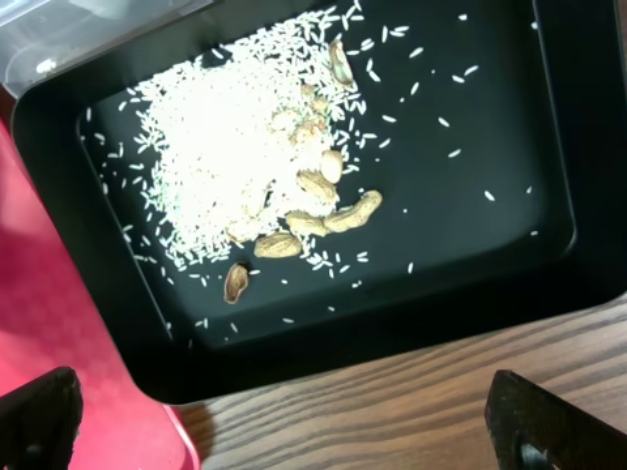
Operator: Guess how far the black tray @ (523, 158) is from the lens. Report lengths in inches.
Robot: 8.9 inches
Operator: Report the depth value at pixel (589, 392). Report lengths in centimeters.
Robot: 26.8 centimeters
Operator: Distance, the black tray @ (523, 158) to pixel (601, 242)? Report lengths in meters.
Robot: 0.057 meters
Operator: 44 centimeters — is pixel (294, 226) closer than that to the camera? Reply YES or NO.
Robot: YES
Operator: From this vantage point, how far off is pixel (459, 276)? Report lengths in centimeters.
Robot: 24.7 centimeters
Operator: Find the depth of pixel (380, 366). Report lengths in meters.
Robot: 0.270 meters
